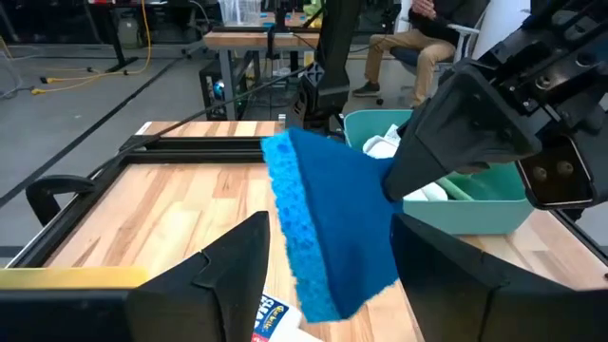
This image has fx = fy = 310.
Q1. How far left/right, up/down and in/out from the fingertips is the blue sponge near (336, 210)?
A1. Right: 1mm, up: 4mm, forward: 6mm.

